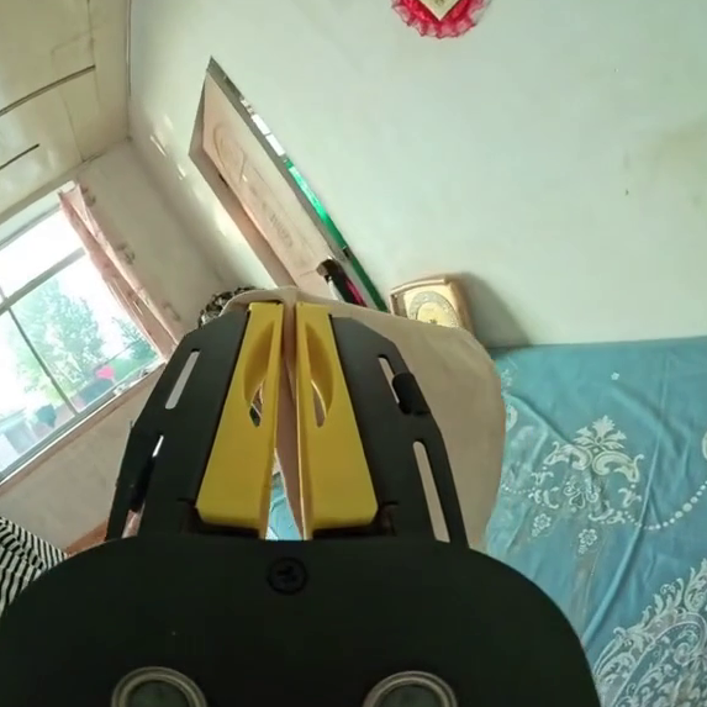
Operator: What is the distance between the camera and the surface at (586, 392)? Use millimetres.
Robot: ~808 mm.
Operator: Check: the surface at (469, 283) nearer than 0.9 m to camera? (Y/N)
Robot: N.
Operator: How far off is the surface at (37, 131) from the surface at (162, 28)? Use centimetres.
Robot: ~157.6 cm.
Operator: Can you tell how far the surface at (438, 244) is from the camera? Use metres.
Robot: ~1.140 m.
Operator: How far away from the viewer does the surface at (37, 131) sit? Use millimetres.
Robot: ~1634 mm.
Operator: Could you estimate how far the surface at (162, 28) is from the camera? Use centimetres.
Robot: ~118.8 cm.
